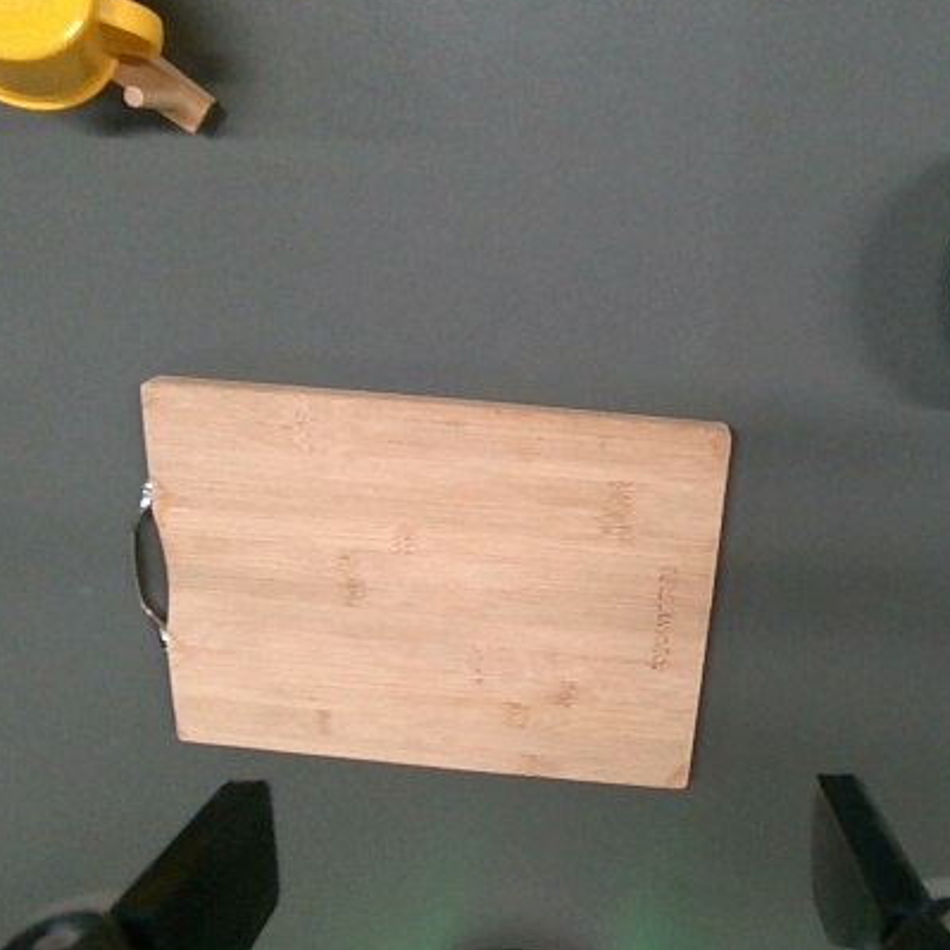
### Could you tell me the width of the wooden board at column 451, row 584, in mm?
324 millimeters.

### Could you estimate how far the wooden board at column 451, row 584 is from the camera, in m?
0.543 meters.

